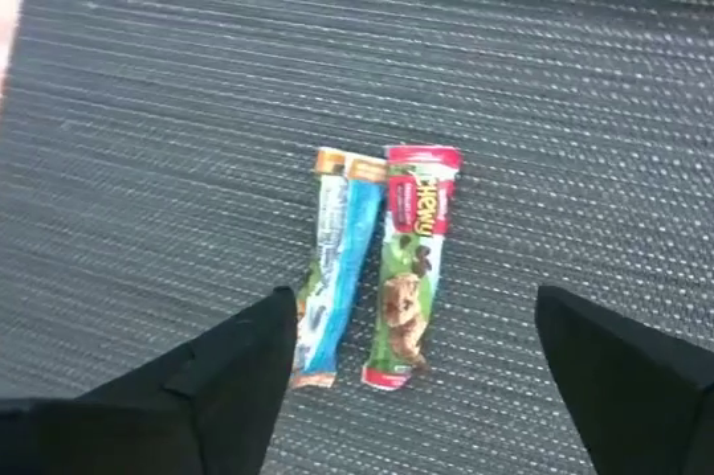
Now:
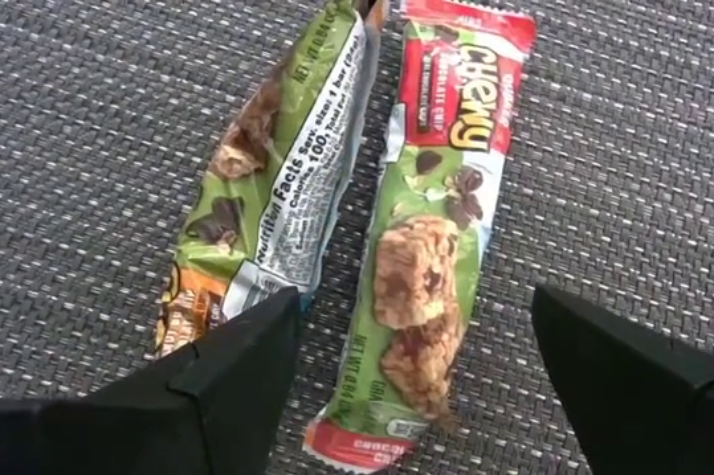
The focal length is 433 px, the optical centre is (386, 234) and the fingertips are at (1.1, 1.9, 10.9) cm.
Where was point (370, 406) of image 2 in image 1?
[385, 360]
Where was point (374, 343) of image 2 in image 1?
[383, 333]
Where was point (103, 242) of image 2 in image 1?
[255, 286]
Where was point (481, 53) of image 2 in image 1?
[427, 180]
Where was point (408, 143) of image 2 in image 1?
[395, 231]
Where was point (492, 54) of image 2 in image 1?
[433, 179]
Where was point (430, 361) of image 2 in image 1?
[408, 340]
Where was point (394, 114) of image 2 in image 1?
[387, 216]
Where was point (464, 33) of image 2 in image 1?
[419, 166]
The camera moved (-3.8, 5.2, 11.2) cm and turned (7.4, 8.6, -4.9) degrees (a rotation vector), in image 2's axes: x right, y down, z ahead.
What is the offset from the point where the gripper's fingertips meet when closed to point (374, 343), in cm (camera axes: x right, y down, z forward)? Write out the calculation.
In image 1: (383, 333)
Lens distortion: small
With the camera's turn undone = (383, 333) rotated by (-7.4, -8.6, 4.9) degrees = (305, 392)
Parallax in x = 305 - 374 = -69 px
Pixels from centre = 305 - 386 = -81 px
Depth = (focal length · move right - pixels from centre · move ahead) / parallax = (433 · (-3.8) - (-81) · 11.2) / (-69) = (-1645.4 - (-907.2)) / (-69) = -738.2 / (-69) = 10.7 cm
Right of the camera = (x - centre x) · depth / focal length = (374 - 386) · 10.7 / 433 = -0.3 cm
Down from the camera = (y - centre y) · depth / focal length = (343 - 234) · 10.7 / 433 = 2.7 cm
From the fingertips = (right, down, depth) - fingertips = (-0.3, 2.7, 10.7) - (1.1, 1.9, 10.9) = (-1.4, 0.8, -0.2) cm
Between the fingers? yes
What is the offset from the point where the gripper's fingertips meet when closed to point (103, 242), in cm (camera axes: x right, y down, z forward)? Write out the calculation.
In image 1: (255, 286)
Lens distortion: small
With the camera's turn undone = (255, 286) rotated by (-7.4, -8.6, 4.9) degrees = (169, 334)
Parallax in y = 334 - 242 = 92 px
Pixels from centre = 334 - 234 = 100 px
Depth = (focal length · move down - pixels from centre · move ahead) / parallax = (433 · 5.2 - 100 · 11.2) / 92 = (2251.6 - 1120) / 92 = 1131.6 / 92 = 12.3 cm
Right of the camera = (x - centre x) · depth / focal length = (103 - 386) · 12.3 / 433 = -8.0 cm
Down from the camera = (y - centre y) · depth / focal length = (242 - 234) · 12.3 / 433 = 0.2 cm
From the fingertips = (right, down, depth) - fingertips = (-8.0, 0.2, 12.3) - (1.1, 1.9, 10.9) = (-9.1, -1.7, 1.4) cm
Between the fingers? no
